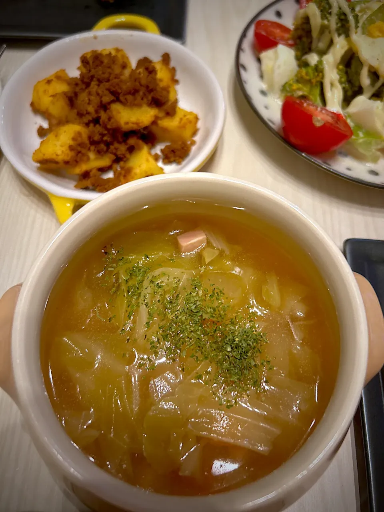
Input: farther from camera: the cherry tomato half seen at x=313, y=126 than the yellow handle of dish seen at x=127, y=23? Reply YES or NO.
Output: NO
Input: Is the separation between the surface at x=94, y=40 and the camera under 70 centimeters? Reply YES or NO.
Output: YES
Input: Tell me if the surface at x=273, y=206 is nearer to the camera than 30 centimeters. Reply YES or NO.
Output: YES
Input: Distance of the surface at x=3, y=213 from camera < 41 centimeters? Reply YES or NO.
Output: YES
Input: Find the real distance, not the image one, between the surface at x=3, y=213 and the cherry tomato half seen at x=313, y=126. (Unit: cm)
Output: 17.1 centimeters
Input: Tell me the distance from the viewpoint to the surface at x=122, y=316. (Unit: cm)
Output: 19.1 centimeters
